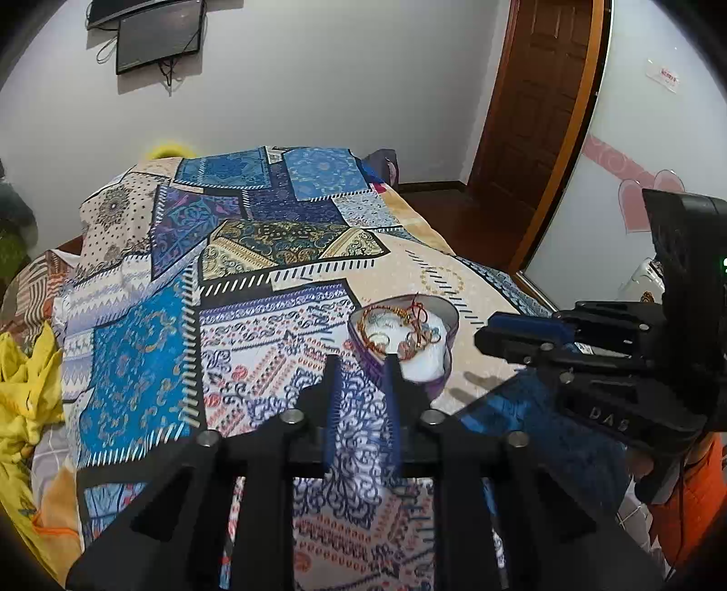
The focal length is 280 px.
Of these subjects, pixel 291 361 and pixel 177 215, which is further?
pixel 177 215

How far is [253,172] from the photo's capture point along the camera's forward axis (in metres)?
0.657

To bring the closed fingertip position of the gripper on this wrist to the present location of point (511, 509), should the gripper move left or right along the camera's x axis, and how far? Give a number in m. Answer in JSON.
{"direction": "right", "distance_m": 0.036}

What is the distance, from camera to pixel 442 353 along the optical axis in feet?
0.715

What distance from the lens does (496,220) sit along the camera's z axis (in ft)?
6.214

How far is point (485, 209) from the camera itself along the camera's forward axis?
6.453 feet

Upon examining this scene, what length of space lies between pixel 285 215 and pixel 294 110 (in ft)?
3.218

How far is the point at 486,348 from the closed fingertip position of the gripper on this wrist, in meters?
0.082

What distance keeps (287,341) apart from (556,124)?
1.925 metres

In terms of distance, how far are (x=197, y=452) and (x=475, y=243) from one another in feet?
5.845

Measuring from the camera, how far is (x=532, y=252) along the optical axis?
1.143 meters

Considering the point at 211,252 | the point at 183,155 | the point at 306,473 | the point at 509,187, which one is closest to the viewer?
the point at 306,473

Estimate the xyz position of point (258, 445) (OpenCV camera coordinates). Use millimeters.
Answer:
(-29, 42, 65)

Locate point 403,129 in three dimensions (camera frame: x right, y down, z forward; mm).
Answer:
(250, -1038, 1549)

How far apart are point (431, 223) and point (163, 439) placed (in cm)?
175.9

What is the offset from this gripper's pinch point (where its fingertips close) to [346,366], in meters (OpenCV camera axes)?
(-0.015, 0.031, 0.115)

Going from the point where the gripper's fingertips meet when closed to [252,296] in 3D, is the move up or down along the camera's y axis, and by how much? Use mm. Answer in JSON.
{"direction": "up", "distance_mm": 32}

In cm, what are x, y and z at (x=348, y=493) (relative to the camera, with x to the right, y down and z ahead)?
(-1.1, 14.1, 16.0)

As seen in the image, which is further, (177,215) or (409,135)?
(409,135)

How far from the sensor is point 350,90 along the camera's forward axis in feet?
3.975

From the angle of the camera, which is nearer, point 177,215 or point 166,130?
point 177,215

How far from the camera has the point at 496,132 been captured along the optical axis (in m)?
1.631

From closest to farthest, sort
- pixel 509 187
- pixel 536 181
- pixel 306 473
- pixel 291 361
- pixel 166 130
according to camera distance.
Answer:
1. pixel 306 473
2. pixel 291 361
3. pixel 166 130
4. pixel 536 181
5. pixel 509 187

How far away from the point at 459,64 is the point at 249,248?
6.399 ft

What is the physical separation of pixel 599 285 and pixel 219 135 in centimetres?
183.7

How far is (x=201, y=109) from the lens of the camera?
91.7 cm

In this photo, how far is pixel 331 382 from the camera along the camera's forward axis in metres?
0.101
